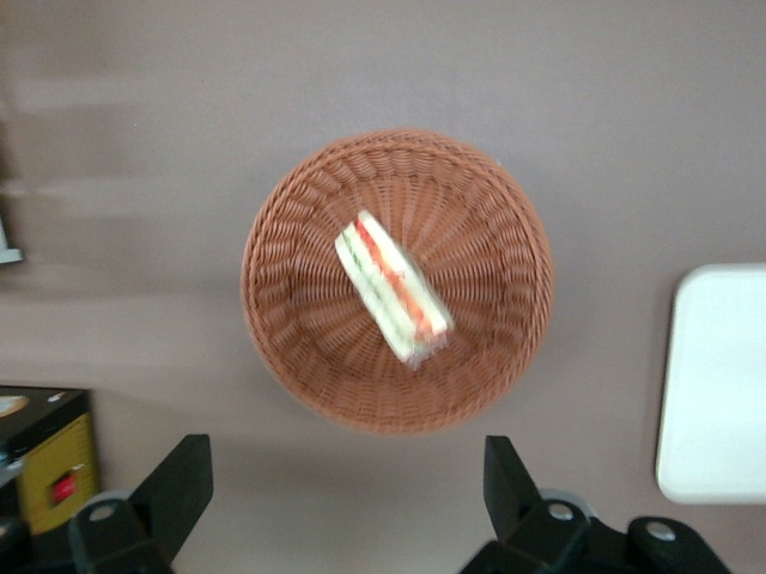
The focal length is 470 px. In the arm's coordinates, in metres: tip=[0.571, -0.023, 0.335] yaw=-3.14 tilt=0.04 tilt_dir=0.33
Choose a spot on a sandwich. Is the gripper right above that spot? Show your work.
Sandwich: at (394, 288)
Where the gripper would land: (380, 306)
Offset right in the image ≈ 0.012 m
Offset up in the image ≈ 0.015 m
Image right, in the arm's axes = (cos(yaw), sin(yaw)) = (cos(-3.14), sin(-3.14)) = (-1.000, -0.002)
Image up, in the arm's axes = (-sin(yaw), cos(yaw)) = (0.002, -1.000)
Move = offset right × image right + offset up × image up = 0.012 × (-1.000, -0.002) + 0.015 × (0.002, -1.000) = (-0.012, -0.015) m
New position = tip + move = (0.571, -0.023) + (-0.012, -0.015) = (0.559, -0.038) m
Distance to move = √((-0.012)² + (-0.015)²) = 0.019 m
Lined up (within 0.02 m)? 0.019 < 0.02, so yes
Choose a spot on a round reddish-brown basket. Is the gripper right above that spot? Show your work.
Round reddish-brown basket: at (503, 239)
Where the gripper would land: (380, 306)
Offset right in the image ≈ 0.118 m
Offset up in the image ≈ 0.051 m
Image right, in the arm's axes = (cos(yaw), sin(yaw)) = (cos(-3.14), sin(-3.14)) = (-1.000, -0.002)
Image up, in the arm's axes = (-sin(yaw), cos(yaw)) = (0.002, -1.000)
Move = offset right × image right + offset up × image up = 0.118 × (-1.000, -0.002) + 0.051 × (0.002, -1.000) = (-0.118, -0.051) m
New position = tip + move = (0.571, -0.023) + (-0.118, -0.051) = (0.453, -0.074) m
Distance to move = √((-0.118)² + (-0.051)²) = 0.129 m
Lined up (within 0.02 m)? 0.129 ≥ 0.02, so no
